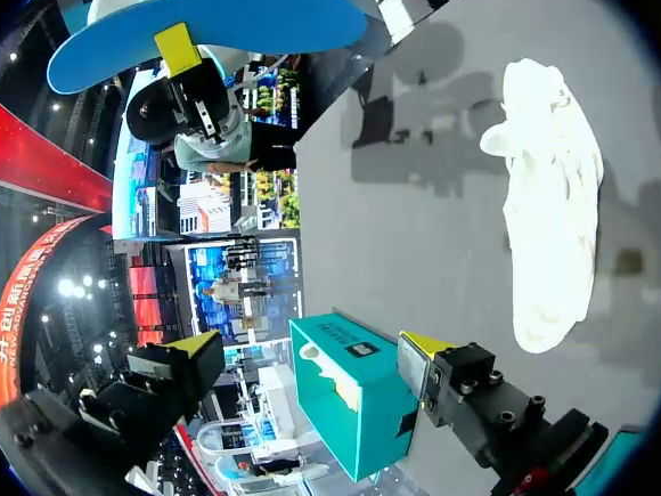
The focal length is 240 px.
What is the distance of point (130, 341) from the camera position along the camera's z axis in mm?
4277

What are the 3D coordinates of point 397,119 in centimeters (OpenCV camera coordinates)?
(12.8, -24.4, 40.0)

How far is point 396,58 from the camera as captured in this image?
35.9 centimetres

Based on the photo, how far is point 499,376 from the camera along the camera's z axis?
0.057m

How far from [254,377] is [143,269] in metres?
3.999

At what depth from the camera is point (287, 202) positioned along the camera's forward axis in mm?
2540

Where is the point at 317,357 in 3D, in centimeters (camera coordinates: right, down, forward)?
(-3.1, 27.6, 56.4)

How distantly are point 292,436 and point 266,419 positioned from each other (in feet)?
2.605

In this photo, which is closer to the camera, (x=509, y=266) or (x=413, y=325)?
(x=509, y=266)

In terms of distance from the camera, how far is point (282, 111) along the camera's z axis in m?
2.431

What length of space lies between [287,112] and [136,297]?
5.561 metres

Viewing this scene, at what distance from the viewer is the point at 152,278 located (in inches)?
186.80

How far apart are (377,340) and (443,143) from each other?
1.304 ft

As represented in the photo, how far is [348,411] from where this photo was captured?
59.4 cm

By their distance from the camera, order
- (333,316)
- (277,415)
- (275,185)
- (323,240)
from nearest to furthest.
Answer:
(333,316) → (323,240) → (275,185) → (277,415)

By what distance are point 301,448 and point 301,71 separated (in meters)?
6.802

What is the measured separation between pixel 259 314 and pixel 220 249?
1.826 m

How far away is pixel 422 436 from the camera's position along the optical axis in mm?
359

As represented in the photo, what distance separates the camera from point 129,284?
442.4 centimetres

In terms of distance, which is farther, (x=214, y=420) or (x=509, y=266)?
(x=214, y=420)

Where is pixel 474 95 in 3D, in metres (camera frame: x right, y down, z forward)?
(0.205, -0.214, 0.244)

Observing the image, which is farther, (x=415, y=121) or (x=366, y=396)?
(x=415, y=121)

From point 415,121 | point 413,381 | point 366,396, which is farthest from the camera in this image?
point 415,121
